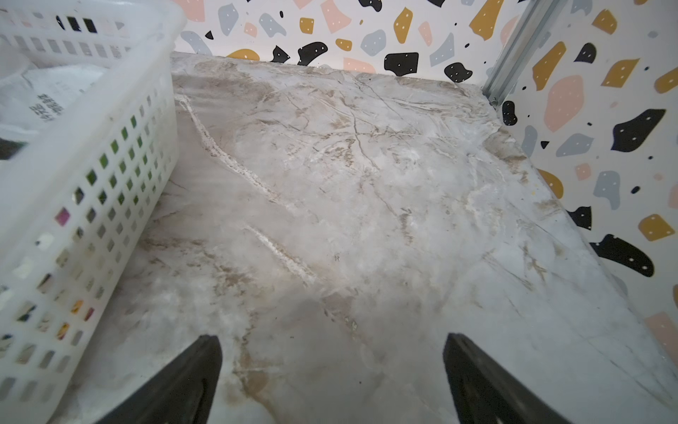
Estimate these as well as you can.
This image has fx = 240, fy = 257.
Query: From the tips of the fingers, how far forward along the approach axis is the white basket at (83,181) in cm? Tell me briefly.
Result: 3.0 centimetres or so.
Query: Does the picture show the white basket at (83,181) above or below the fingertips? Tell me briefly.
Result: In the picture, the white basket at (83,181) is above the fingertips.
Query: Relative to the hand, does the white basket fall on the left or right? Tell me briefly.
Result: Should be left.
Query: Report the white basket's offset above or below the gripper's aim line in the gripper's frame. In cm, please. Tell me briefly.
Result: A correction of 5.4 centimetres up.
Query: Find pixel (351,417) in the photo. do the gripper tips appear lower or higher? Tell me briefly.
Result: In the photo, the gripper tips appear higher than pixel (351,417).
